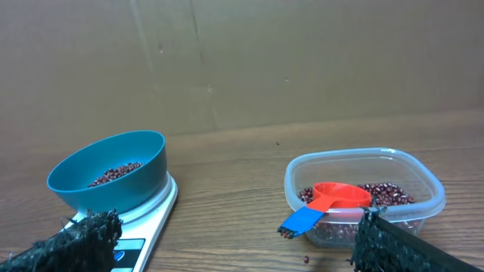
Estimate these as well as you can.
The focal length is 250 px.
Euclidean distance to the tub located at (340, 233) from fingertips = 21.1 centimeters.
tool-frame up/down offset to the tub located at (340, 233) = 13.3 centimeters down.
